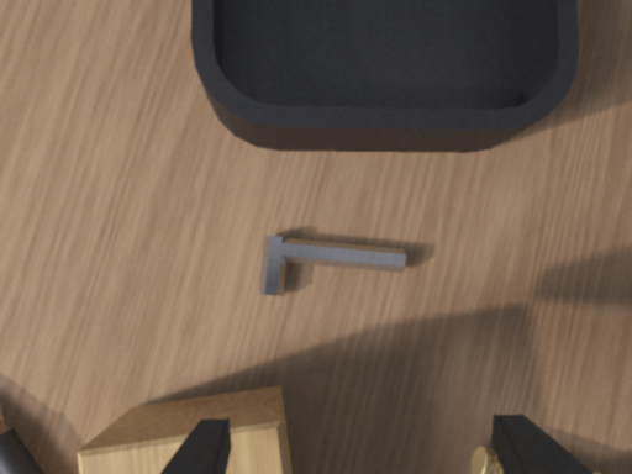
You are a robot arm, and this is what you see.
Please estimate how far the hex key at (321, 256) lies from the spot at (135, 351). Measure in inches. My estimate is 2.9 inches.
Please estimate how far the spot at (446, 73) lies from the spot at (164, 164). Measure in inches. My estimate is 4.3 inches.
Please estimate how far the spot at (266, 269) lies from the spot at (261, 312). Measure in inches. My estimate is 0.7 inches.
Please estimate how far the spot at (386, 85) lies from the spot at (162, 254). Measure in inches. My estimate is 4.0 inches.
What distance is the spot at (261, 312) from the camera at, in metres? Around 0.192 metres.
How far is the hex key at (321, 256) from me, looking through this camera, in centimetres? 18.8 centimetres from the camera.
